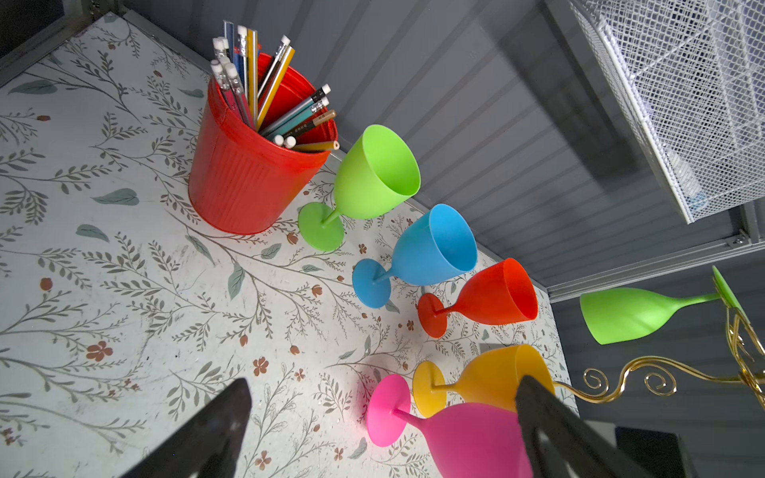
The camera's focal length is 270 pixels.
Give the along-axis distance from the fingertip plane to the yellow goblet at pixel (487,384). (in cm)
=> 14.5 cm forward.
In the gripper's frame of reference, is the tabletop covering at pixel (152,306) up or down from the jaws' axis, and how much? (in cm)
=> It's 7.6 cm down.
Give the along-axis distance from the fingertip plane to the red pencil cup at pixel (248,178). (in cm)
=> 17.8 cm forward.
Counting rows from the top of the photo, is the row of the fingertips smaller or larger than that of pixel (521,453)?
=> The row number is smaller for the fingertips.
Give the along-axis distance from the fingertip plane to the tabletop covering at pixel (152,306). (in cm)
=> 13.8 cm forward.
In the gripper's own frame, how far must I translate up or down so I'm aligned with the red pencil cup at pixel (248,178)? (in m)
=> Move 0.026 m up.
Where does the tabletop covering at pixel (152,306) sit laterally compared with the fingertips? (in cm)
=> Close to 21.2 cm left.
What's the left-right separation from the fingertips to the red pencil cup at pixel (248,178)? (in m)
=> 0.118 m left or so.
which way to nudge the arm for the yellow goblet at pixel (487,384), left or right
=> Right, judging by the image.
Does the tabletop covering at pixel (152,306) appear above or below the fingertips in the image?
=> The tabletop covering at pixel (152,306) appears above the fingertips in the image.
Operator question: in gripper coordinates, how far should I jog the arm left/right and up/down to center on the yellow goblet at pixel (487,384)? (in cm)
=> It's 12.4 cm right and 19.3 cm down.
